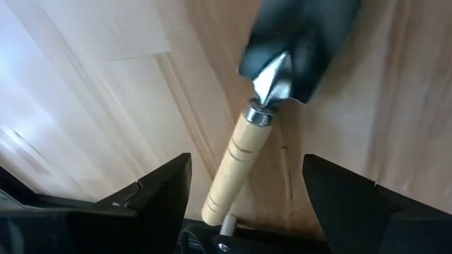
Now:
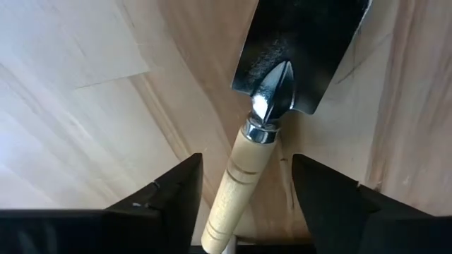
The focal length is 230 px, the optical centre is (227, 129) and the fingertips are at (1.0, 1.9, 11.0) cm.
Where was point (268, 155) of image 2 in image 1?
[265, 137]
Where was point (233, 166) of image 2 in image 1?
[233, 144]
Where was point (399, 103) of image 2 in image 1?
[396, 104]
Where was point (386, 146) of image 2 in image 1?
[384, 147]
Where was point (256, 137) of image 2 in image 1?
[255, 120]
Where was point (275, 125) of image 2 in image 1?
[273, 110]
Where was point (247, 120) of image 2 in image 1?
[249, 103]
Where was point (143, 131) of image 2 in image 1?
[162, 104]
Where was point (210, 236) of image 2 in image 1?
[208, 208]
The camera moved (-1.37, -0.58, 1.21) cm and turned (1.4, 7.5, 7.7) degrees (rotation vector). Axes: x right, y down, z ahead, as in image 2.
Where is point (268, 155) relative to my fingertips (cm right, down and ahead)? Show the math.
Match in image 1: (265, 137)
Lens distortion: small
Corrected for the turn = (265, 137) rotated by (-1.4, -7.5, -7.7) degrees = (236, 139)
Parallax in x = 236 - 268 = -32 px
Pixels from centre = 236 - 227 = 9 px
Depth = (focal length * move right - pixels from centre * move ahead) / parallax = (230 * (-1.37) - 9 * 1.21) / (-32) = (-315.1 - 10.89) / (-32) = -325.99 / (-32) = 10.2 cm
Right of the camera = (x - centre x) * depth / focal length = (268 - 227) * 10.2 / 230 = 1.8 cm
Down from the camera = (y - centre y) * depth / focal length = (155 - 129) * 10.2 / 230 = 1.2 cm
From the fingertips = (right, down, depth) - fingertips = (1.8, 1.2, 10.2) - (1.0, 1.9, 11.0) = (0.8, -0.7, -0.8) cm
Is that point where the fingertips would close? yes
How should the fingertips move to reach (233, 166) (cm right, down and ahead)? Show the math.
Match in image 1: (233, 144)
Lens distortion: small
Corrected for the turn = (233, 144) rotated by (-1.4, -7.5, -7.7) degrees = (205, 151)
Parallax in x = 205 - 233 = -28 px
Pixels from centre = 205 - 227 = -22 px
Depth = (focal length * move right - pixels from centre * move ahead) / parallax = (230 * (-1.37) - (-22) * 1.21) / (-28) = (-315.1 - (-26.62)) / (-28) = -288.48 / (-28) = 10.3 cm
Right of the camera = (x - centre x) * depth / focal length = (233 - 227) * 10.3 / 230 = 0.3 cm
Down from the camera = (y - centre y) * depth / focal length = (166 - 129) * 10.3 / 230 = 1.7 cm
From the fingertips = (right, down, depth) - fingertips = (0.3, 1.7, 10.3) - (1.0, 1.9, 11.0) = (-0.7, -0.2, -0.7) cm
Is that point where the fingertips would close? yes
